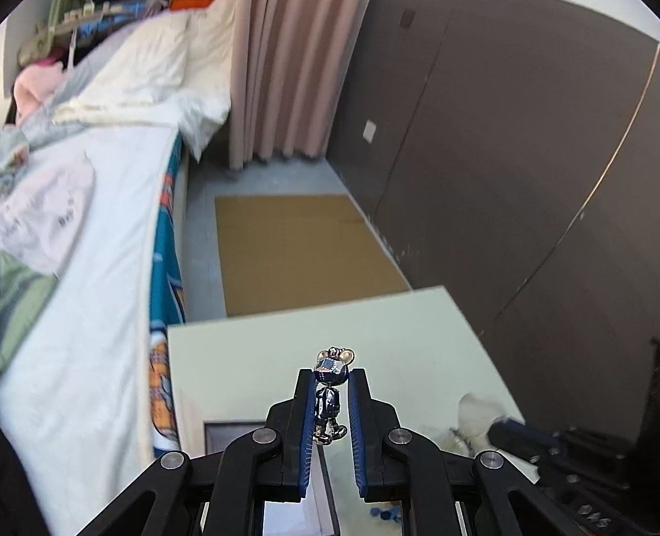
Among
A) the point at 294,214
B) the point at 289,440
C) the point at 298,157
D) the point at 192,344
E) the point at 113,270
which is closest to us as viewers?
the point at 289,440

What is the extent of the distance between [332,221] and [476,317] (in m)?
0.772

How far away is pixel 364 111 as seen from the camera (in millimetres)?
1372

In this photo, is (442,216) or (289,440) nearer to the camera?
(289,440)

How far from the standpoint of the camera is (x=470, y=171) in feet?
2.761

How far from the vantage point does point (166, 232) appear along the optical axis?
48.7 centimetres

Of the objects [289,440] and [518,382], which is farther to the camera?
[518,382]

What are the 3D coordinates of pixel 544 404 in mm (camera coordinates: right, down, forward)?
(587, 351, 599)

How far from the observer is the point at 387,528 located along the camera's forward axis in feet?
0.716

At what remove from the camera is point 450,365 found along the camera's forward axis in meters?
0.392

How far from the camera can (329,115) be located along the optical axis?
5.156ft

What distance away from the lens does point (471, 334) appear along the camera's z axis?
44.1cm

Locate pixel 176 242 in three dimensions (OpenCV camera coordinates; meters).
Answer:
(-0.390, -0.072, 0.696)

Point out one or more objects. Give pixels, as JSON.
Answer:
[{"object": "pendant", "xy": [331, 393]}]

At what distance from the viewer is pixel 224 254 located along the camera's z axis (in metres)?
1.084

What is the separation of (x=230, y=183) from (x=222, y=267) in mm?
593

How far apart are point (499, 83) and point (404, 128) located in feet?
1.605

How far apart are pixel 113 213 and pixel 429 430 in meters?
0.639
